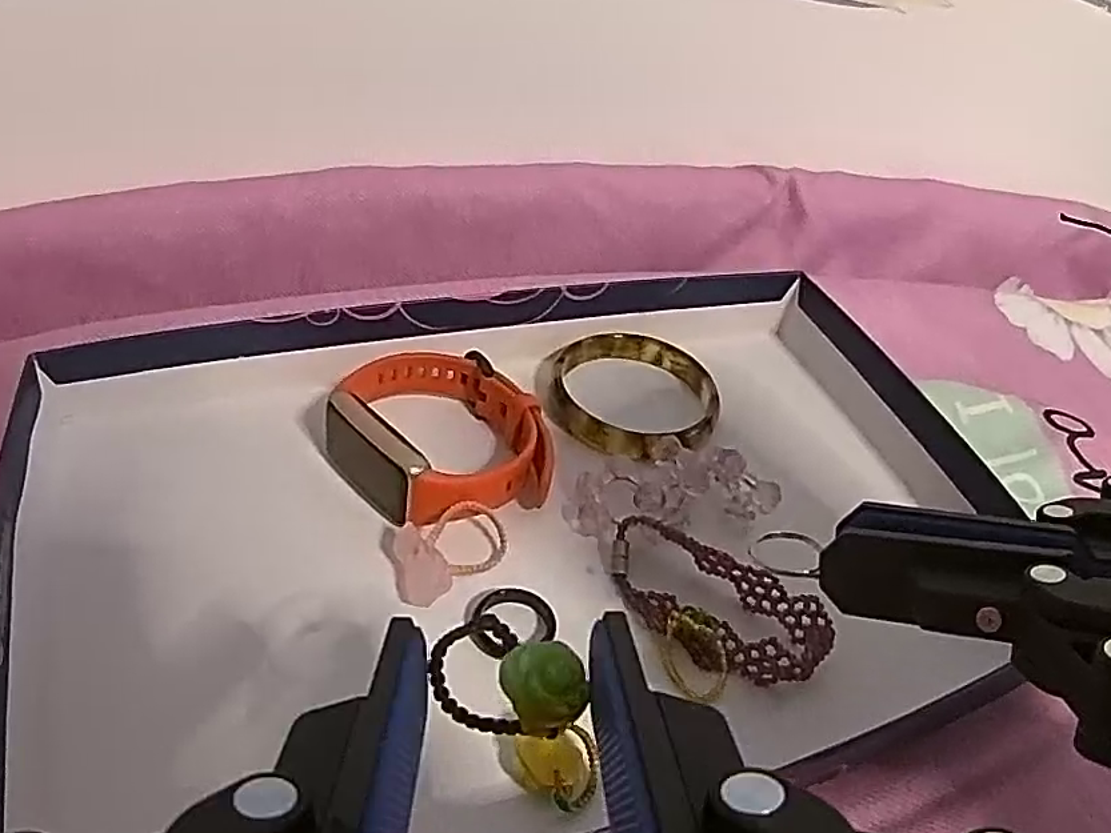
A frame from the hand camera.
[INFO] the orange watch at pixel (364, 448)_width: 69 mm.
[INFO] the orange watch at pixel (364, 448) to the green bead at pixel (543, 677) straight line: 125 mm.
